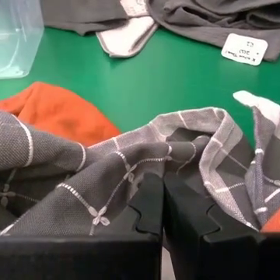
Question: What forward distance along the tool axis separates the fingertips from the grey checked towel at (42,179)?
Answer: 3.3 cm

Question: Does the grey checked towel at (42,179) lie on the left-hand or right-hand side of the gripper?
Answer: Left

